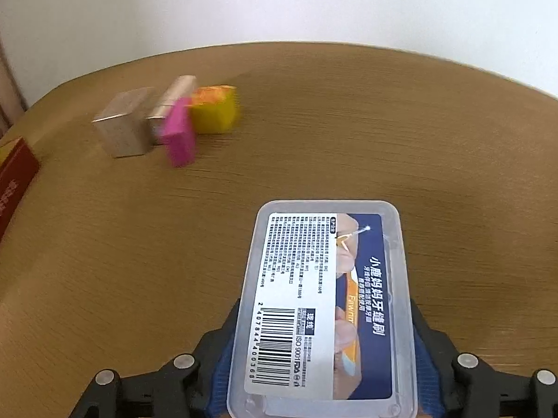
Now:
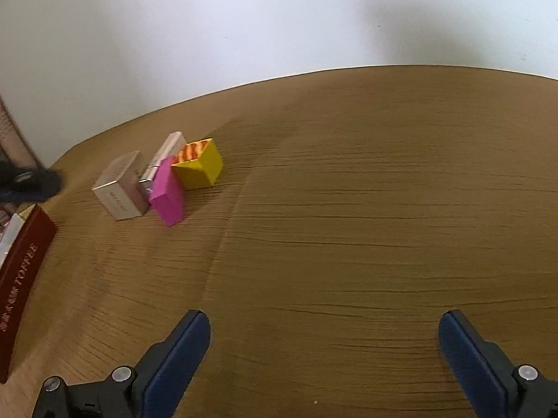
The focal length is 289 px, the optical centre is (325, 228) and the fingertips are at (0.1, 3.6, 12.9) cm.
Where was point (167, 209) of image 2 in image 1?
[177, 149]
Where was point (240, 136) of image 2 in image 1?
[253, 90]
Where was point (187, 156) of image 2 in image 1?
[203, 98]
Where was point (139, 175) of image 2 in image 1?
[147, 112]
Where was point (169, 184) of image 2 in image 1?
[183, 124]
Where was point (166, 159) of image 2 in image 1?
[180, 99]
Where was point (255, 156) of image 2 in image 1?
[269, 110]
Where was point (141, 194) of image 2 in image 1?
[145, 132]
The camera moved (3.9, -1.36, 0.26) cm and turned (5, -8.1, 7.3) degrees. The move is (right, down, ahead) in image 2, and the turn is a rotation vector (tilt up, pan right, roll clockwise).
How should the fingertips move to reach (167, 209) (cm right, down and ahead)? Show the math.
Match in image 1: (177, 149)
Lens distortion: large, but it has little effect on this depth
Corrected for the turn = (177, 149) rotated by (-5, 8.1, -7.3) degrees = (221, 195)
Shift in x = 221 - 167 = 54 px
Pixels from centre = 221 - 325 = -104 px
Depth = (focal length * move right - pixels from centre * move ahead) / shift = (289 * 3.9 - (-104) * 0.26) / 54 = (1127.1 - (-27.04)) / 54 = 1154.14 / 54 = 21.4 cm
Right of the camera: about -13.1 cm
Down from the camera: about -1.6 cm
Offset = (right, down, depth) - fingertips = (-13.1, -1.6, 21.4) - (0.1, 3.6, 12.9) = (-13.2, -5.2, 8.5) cm
Would the fingertips close on that exact spot? no
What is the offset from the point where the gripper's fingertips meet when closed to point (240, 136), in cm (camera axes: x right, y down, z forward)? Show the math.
Match in image 1: (253, 90)
Lens distortion: too large to triangulate
Depth by eye: about 29.0 cm
Right of the camera: about -9.0 cm
Down from the camera: about -9.9 cm
Offset = (right, down, depth) - fingertips = (-9.0, -9.9, 29.0) - (0.1, 3.6, 12.9) = (-9.1, -13.5, 16.1) cm
Would the fingertips close on that exact spot? no
